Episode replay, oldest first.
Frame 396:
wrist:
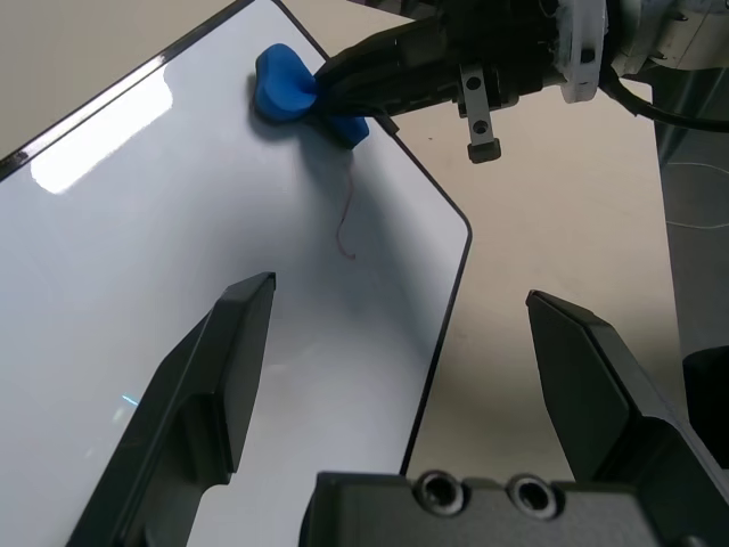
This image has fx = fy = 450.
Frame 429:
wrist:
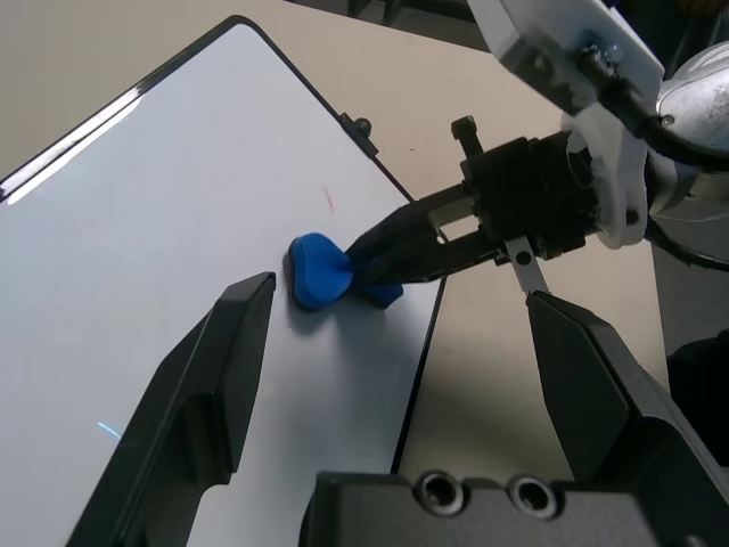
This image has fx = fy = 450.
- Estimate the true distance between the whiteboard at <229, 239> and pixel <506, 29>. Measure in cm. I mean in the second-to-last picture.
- 17.3 centimeters
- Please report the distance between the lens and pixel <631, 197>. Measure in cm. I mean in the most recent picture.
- Maybe 19.1 centimeters.
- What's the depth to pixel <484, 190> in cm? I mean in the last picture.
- Roughly 21.6 centimeters.
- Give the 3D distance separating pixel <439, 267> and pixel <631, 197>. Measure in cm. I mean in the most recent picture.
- 9.5 centimeters
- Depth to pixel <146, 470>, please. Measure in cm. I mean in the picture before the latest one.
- Its depth is about 6.3 centimeters.
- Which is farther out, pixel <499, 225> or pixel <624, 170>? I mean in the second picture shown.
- The farther one is pixel <499, 225>.
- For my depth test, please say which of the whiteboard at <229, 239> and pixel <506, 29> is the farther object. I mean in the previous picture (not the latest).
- Probably the whiteboard at <229, 239>.
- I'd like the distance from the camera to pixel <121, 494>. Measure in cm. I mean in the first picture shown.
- Its depth is about 6.0 centimeters.
